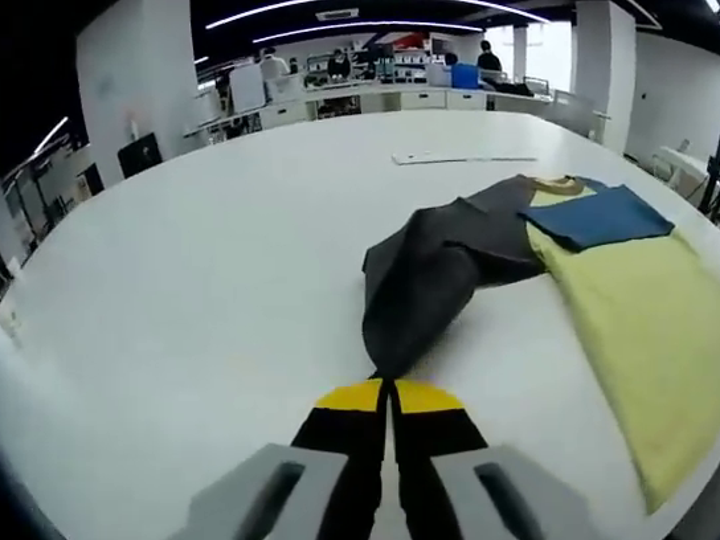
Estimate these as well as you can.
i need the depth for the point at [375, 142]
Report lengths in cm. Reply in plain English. Its depth is about 58 cm.
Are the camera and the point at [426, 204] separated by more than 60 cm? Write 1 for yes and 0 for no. 0
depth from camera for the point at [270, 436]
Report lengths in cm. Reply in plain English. About 15 cm.
